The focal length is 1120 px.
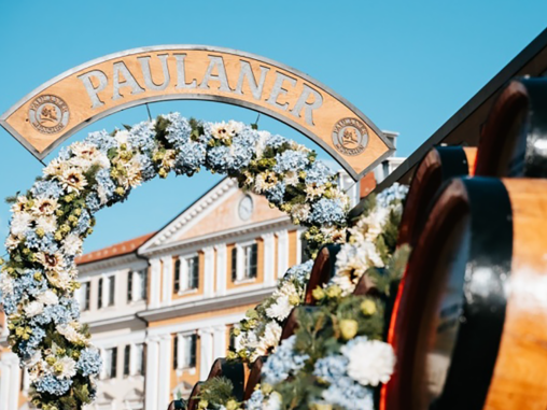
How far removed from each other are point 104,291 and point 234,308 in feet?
35.5

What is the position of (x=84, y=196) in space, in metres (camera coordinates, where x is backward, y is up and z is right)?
(-10.99, 0.08, -1.85)

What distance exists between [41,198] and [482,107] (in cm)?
505

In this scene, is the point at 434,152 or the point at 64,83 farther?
the point at 64,83

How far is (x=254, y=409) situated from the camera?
15.3 feet

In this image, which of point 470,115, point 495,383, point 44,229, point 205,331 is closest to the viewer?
point 495,383

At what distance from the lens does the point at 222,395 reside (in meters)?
5.90

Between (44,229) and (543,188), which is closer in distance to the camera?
(543,188)

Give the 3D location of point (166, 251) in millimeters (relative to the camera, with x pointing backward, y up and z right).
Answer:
(-52673, -2173, -5026)

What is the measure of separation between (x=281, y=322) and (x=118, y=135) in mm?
5665

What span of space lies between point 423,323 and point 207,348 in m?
45.3

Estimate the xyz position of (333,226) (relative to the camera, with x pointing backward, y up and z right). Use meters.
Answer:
(-11.44, -0.22, 0.61)

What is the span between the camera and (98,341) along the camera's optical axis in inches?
2176

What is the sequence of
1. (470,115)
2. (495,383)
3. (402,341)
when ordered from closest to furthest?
(495,383)
(402,341)
(470,115)

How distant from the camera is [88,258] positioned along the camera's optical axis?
56929 mm

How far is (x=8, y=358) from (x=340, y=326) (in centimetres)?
6088

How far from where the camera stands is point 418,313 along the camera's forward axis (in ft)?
11.4

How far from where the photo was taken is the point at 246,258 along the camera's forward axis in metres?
48.2

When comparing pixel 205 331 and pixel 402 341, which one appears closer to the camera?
pixel 402 341

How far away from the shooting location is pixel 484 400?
3.00 meters

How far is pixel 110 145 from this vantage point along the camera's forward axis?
11.2m

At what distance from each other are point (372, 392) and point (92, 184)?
760 cm

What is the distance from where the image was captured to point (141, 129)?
11271 mm
